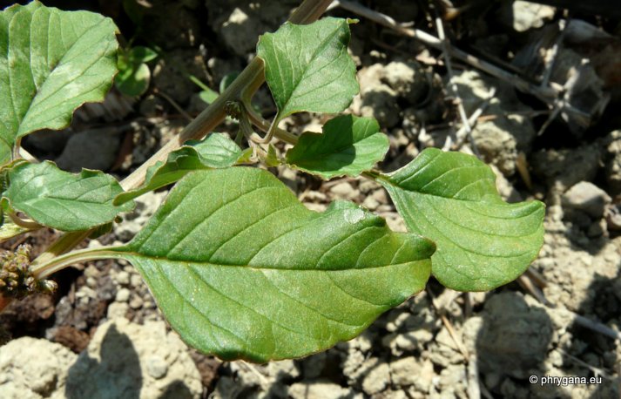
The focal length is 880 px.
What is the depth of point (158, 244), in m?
0.123
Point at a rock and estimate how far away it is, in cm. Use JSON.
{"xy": [500, 127], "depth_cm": 18.7}
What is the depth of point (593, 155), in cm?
18.6
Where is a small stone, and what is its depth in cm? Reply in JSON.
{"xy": [586, 199], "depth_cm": 18.2}
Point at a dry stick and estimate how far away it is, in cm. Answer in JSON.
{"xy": [455, 86], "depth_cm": 19.2}
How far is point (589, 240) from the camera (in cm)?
18.3
